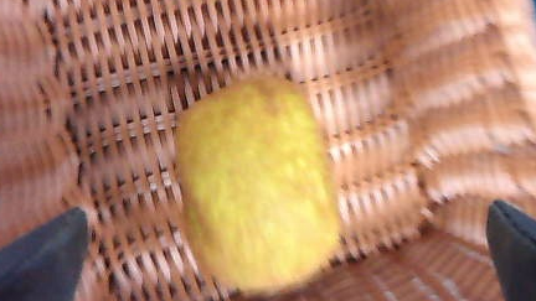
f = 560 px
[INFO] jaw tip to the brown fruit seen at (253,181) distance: 0.052 m
